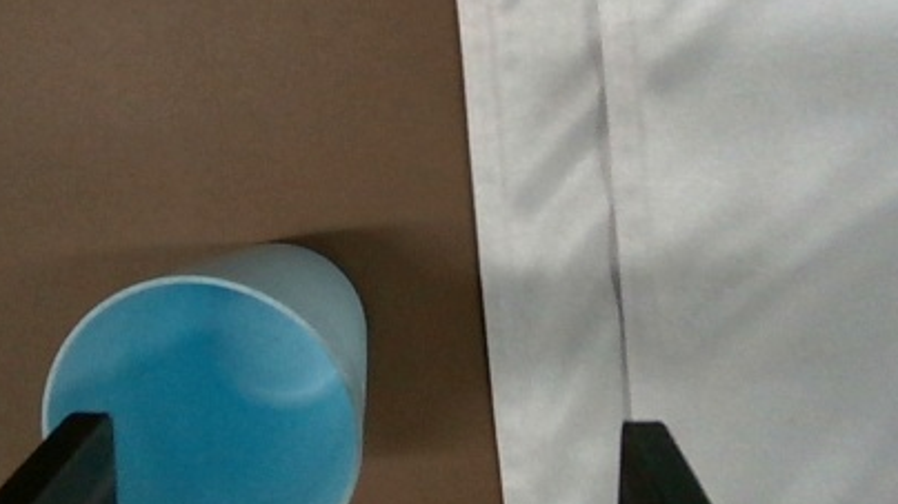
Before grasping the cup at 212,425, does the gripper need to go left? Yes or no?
Yes.

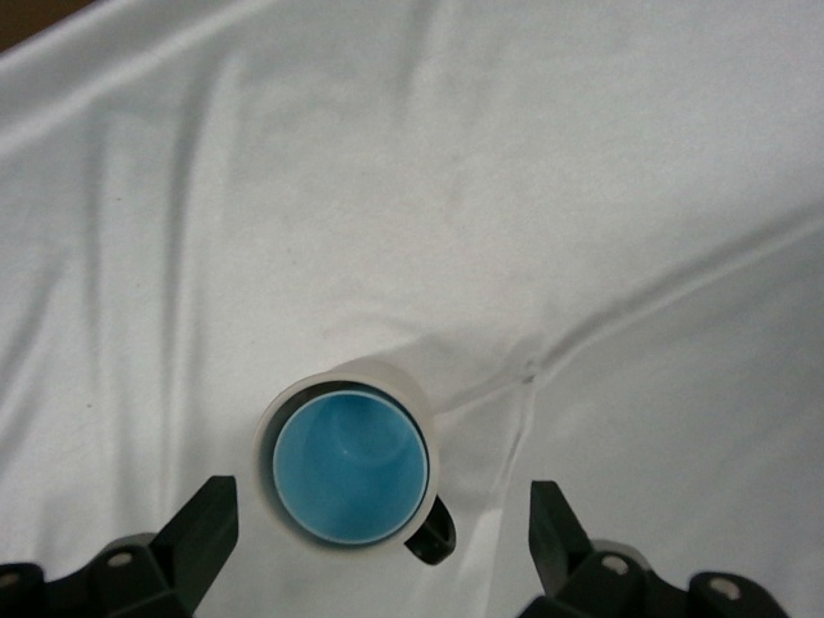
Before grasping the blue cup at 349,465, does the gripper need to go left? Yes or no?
Yes.

